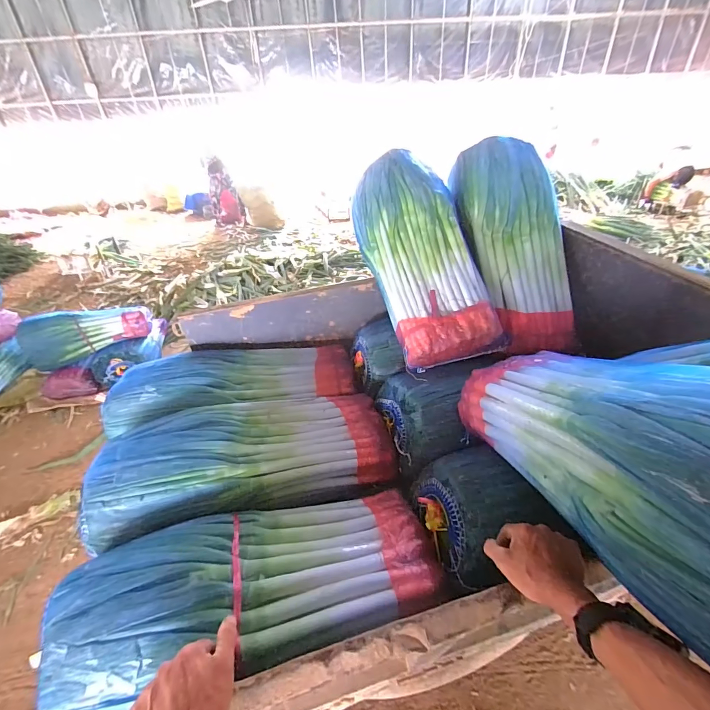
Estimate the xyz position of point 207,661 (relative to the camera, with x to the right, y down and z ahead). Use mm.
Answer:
(-167, 348, 407)

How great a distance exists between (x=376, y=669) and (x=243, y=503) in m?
0.391

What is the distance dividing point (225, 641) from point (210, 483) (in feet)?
1.120

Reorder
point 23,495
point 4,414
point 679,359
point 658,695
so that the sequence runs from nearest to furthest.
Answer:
point 658,695, point 679,359, point 23,495, point 4,414

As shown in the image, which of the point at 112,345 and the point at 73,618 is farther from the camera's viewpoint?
the point at 112,345

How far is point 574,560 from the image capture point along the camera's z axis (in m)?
0.472

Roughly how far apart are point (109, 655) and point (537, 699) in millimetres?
1249

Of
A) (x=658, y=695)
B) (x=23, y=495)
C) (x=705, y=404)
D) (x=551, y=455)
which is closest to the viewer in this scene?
(x=658, y=695)

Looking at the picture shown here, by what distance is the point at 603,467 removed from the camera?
16.70 inches

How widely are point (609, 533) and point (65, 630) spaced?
0.770 metres

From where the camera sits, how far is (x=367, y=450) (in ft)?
2.825

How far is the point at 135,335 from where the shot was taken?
2.147 metres

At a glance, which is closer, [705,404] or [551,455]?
[705,404]

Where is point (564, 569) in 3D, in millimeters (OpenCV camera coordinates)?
(267, 273, 457)

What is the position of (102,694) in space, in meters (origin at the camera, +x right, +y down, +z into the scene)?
(-0.350, 0.472, 0.499)

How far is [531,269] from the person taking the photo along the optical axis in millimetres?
997

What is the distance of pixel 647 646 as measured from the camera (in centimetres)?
33.3

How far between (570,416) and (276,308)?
86.9cm

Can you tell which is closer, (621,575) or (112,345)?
(621,575)

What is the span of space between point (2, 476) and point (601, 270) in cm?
267.7

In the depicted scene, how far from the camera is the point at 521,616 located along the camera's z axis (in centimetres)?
70.4

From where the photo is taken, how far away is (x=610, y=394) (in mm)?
455

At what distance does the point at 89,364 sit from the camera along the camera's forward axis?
2082 mm
